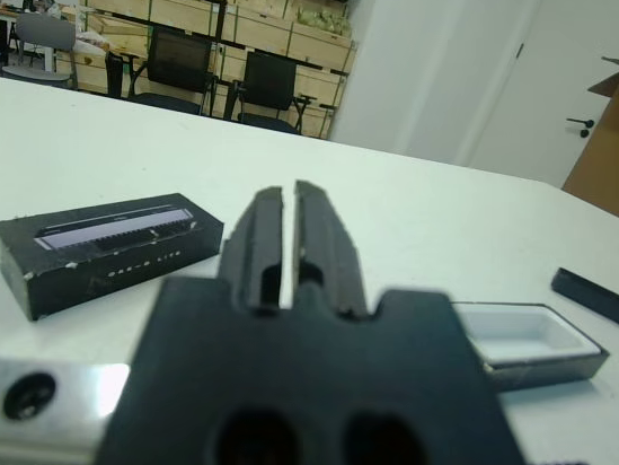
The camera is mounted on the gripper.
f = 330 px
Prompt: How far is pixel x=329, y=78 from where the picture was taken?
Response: 2.75 metres

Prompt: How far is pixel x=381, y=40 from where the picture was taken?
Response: 2.53 metres

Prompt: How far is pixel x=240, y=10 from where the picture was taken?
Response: 2.47 metres

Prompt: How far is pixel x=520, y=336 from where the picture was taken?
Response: 0.23 metres

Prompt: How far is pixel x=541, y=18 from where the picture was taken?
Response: 2.39 metres

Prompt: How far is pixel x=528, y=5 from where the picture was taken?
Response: 2.47 metres

